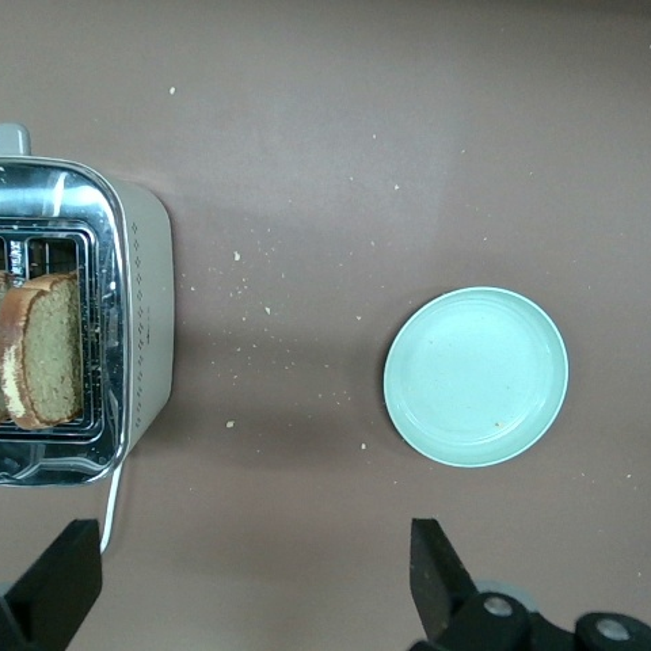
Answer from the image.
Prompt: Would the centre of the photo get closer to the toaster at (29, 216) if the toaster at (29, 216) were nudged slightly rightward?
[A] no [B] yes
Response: B

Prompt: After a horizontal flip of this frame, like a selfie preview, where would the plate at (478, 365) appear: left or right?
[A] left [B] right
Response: A

